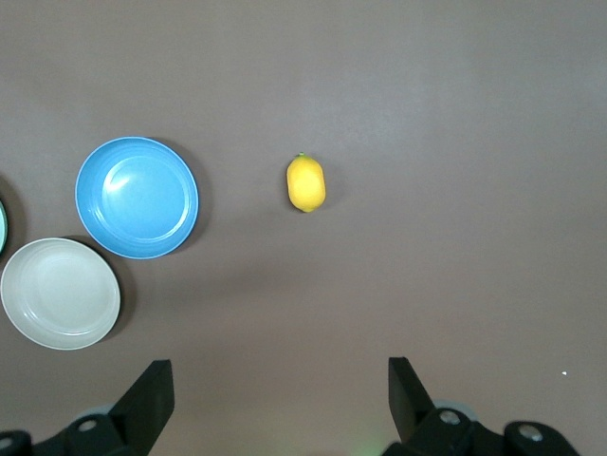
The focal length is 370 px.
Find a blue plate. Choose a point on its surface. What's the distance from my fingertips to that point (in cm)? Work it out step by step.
Where the fingertips would meet: at (281, 363), depth ≈ 16.4 cm
Blue plate: at (136, 187), depth ≈ 60.5 cm
Ahead = object depth - fingertip depth = 60.5 - 16.4 = 44.1 cm
Right of the fingertips ≈ -27.0 cm
Down from the fingertips ≈ -12.9 cm
Total distance = sqrt(ahead^2 + right^2 + down^2) = sqrt(44.1^2 + (-27.0)^2 + (-12.9)^2) = 53.3 cm
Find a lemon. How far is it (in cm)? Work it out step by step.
Pixel: (304, 171)
Opposite edges: (301, 153), (309, 211)
Size in the image = sqrt((309 - 301)^2 + (211 - 153)^2) = 59 px
Physical size ≈ 9.2 cm
Depth = focal length * physical size / size in the image = 370 * 9.2 / 59 = 57.7 cm
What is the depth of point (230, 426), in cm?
69.4
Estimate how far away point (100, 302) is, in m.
0.635
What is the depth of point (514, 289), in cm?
65.0
